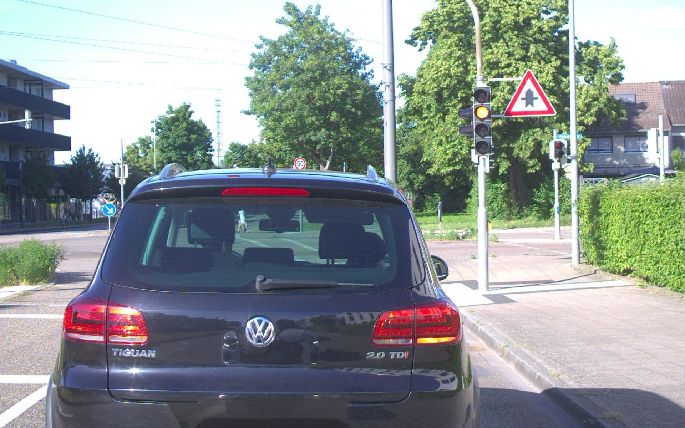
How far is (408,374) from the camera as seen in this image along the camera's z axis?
468 cm

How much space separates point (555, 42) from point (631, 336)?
39108mm

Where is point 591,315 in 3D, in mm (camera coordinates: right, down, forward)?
(3046, 1276, 14826)

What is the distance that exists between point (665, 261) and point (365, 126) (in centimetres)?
5109

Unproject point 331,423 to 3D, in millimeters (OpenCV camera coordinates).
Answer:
(-33, 831, 4773)

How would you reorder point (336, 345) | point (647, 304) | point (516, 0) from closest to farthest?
1. point (336, 345)
2. point (647, 304)
3. point (516, 0)

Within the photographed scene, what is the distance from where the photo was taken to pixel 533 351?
11689mm

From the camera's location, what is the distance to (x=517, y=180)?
58.9 metres

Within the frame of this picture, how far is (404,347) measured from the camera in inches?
186

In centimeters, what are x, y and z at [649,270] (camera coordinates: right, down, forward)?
(491, 96, 1939)

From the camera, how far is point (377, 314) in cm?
472

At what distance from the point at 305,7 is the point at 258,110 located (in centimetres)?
654

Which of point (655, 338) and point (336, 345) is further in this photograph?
point (655, 338)

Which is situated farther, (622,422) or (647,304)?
(647,304)

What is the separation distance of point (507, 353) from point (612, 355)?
1.36m

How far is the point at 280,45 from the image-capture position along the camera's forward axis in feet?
224

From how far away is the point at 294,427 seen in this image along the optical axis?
473cm

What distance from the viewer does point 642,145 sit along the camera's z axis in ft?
233

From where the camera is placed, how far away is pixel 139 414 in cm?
468

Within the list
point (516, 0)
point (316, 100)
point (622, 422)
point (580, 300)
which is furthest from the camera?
point (316, 100)

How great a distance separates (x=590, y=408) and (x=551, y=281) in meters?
13.2

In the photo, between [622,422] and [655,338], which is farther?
[655,338]

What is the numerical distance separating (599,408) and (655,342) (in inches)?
149
